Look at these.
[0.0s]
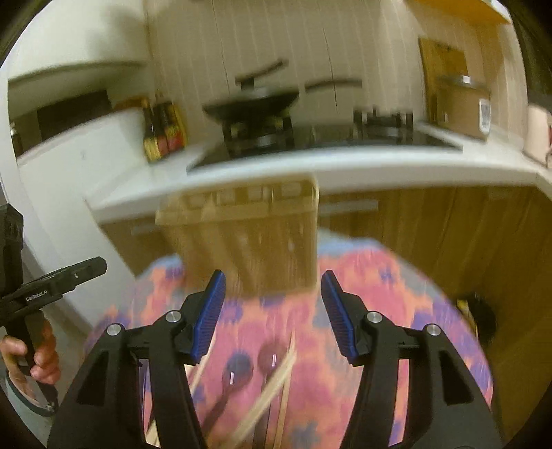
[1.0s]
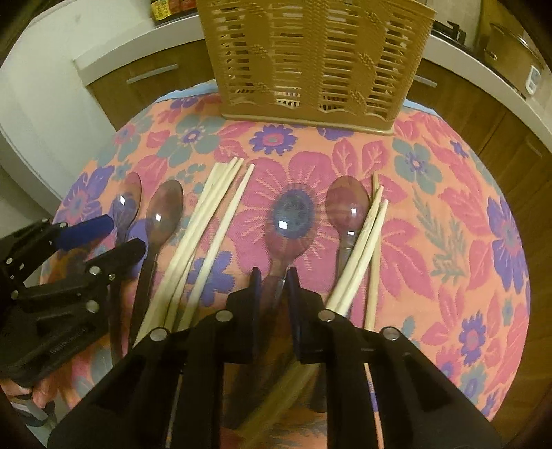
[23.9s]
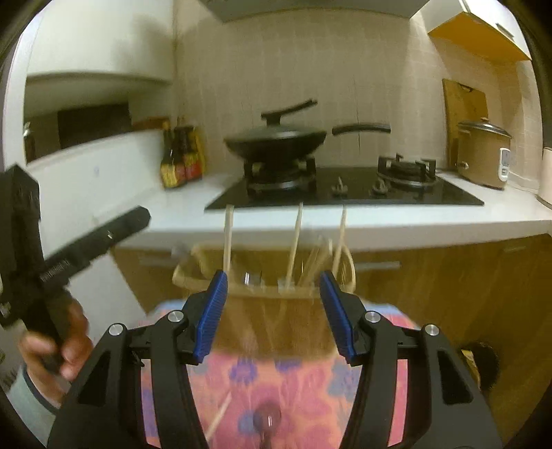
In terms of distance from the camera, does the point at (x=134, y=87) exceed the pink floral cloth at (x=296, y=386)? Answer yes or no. Yes
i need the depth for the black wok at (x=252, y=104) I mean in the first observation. I'd say 483 mm.
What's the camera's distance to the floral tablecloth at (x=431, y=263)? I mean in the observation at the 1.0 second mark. Around 126 mm.
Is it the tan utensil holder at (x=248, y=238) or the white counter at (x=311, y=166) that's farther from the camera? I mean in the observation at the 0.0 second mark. I think the white counter.
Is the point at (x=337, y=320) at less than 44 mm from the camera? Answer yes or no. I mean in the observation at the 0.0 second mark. No
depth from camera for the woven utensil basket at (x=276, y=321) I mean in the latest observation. 203 mm or so.
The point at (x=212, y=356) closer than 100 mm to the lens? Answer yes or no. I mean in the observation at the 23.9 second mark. No
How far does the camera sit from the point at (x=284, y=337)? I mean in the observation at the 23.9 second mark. It's roughly 220 mm from the lens.
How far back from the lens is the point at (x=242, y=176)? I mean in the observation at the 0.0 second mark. Roughly 383 mm.
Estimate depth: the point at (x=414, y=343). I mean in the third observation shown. Its depth is about 61 mm.
